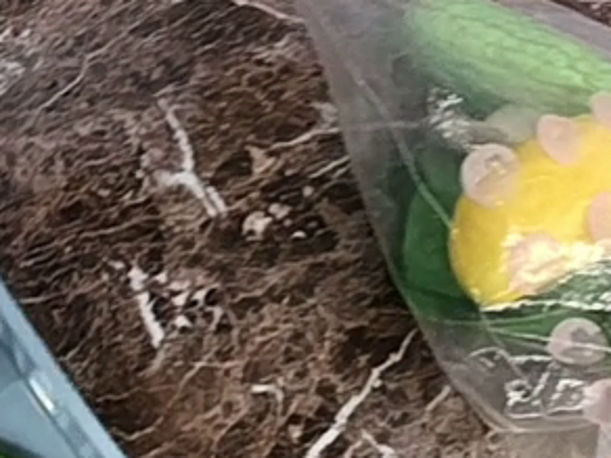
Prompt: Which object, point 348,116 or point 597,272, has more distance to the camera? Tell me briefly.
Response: It's point 348,116.

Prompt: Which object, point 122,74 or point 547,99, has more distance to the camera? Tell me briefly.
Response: It's point 122,74.

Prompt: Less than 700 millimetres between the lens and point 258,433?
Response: yes

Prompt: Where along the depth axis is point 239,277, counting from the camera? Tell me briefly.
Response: 349 millimetres or so.

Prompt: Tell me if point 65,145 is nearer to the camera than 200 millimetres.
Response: no

